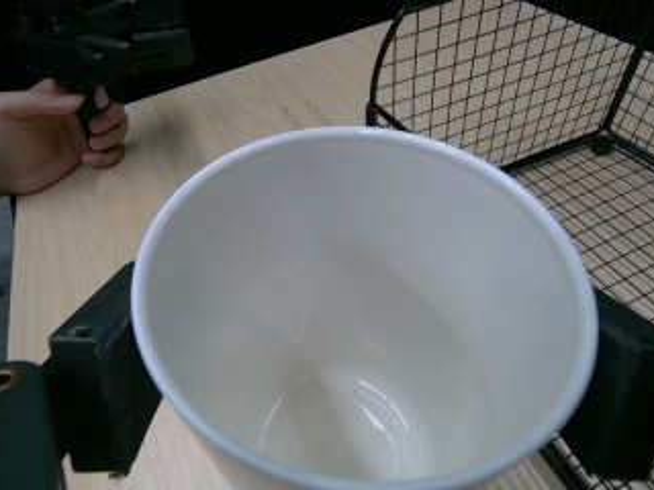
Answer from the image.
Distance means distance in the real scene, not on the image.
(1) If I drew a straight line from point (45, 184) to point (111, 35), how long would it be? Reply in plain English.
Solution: About 14.3 centimetres apart.
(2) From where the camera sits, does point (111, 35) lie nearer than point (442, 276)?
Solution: No
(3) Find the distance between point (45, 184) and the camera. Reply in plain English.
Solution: That's 38.0 centimetres.
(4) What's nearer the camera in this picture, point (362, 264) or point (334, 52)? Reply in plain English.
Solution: It looks like point (362, 264) is nearer.
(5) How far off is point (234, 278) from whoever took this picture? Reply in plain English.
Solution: Looks like 9.3 centimetres.
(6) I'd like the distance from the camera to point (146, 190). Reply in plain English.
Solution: 37.1 centimetres from the camera.
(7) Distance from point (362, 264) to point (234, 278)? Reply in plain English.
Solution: Just about 3.2 centimetres.
